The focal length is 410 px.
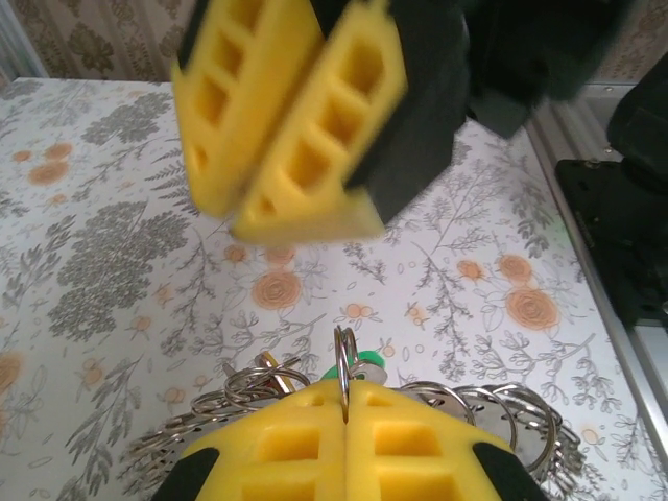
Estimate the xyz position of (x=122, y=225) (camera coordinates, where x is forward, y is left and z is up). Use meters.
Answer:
(0.381, 0.203, 0.024)

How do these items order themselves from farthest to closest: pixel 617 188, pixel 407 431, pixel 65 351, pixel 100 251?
pixel 100 251
pixel 617 188
pixel 65 351
pixel 407 431

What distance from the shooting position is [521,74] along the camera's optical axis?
0.103m

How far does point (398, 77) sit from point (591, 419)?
27.7 cm

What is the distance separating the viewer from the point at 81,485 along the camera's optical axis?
23.7cm

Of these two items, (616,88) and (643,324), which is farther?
(616,88)

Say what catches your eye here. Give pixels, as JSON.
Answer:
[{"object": "keyring", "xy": [503, 413]}, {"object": "green key", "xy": [372, 358]}]

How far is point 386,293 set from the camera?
1.077 ft

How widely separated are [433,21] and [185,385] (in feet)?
0.892

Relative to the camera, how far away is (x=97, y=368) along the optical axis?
286 millimetres

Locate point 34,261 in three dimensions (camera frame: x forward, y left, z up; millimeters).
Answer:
(353, 265, -9)

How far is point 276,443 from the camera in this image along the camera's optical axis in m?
0.073

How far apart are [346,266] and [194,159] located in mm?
250

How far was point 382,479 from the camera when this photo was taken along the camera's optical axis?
2.28 inches

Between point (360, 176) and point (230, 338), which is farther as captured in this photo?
point (230, 338)

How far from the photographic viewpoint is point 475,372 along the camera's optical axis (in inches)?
11.13

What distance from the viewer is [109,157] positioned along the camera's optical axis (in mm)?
455

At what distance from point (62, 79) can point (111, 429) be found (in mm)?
550
